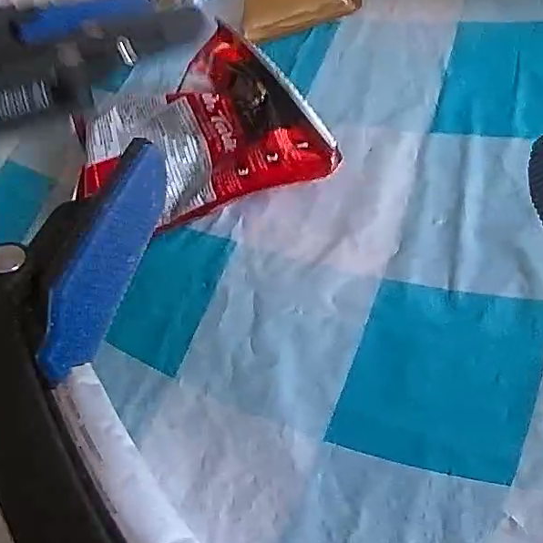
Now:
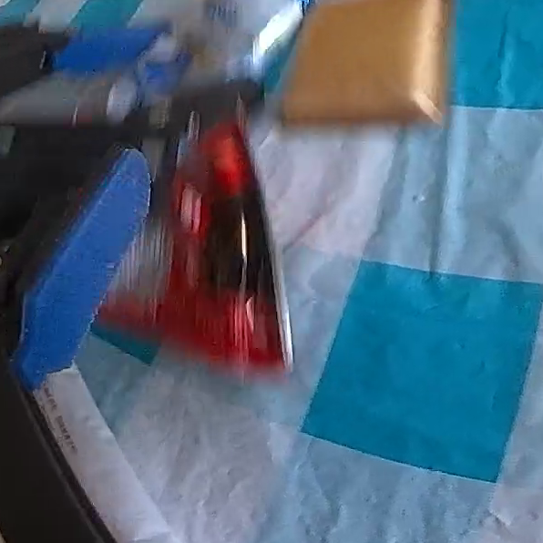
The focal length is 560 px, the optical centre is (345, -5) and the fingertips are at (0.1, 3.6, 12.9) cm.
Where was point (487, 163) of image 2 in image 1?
[502, 189]
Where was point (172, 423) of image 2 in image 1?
[196, 433]
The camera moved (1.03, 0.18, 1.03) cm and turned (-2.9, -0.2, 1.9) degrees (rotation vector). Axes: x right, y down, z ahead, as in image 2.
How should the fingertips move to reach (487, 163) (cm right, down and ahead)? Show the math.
Match in image 1: (502, 189)
Lens distortion: too large to triangulate
Estimated depth ≈ 16.0 cm
Right of the camera ≈ 4.3 cm
Down from the camera ≈ 5.1 cm
Offset = (right, down, depth) - fingertips = (4.3, 5.1, 16.0) - (0.1, 3.6, 12.9) = (4.2, 1.5, 3.1) cm
Would closing now pinch that exact spot? no
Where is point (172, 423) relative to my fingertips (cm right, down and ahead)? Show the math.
Match in image 1: (196, 433)
Lens distortion: too large to triangulate
Estimated depth ≈ 12.6 cm
Right of the camera ≈ -5.2 cm
Down from the camera ≈ 12.9 cm
Offset = (right, down, depth) - fingertips = (-5.2, 12.9, 12.6) - (0.1, 3.6, 12.9) = (-5.3, 9.3, -0.3) cm
Would closing now pinch that exact spot? no
